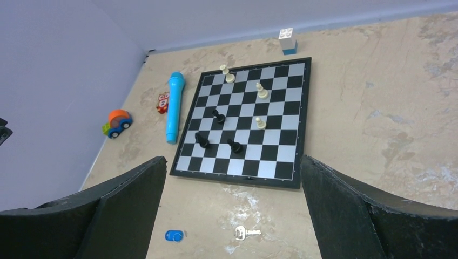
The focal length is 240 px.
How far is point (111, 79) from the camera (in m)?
0.86
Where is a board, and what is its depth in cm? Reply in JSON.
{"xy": [264, 165], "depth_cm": 48.1}
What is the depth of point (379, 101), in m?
0.46
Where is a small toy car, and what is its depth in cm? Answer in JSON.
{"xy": [120, 118], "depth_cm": 74.4}
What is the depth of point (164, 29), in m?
0.82
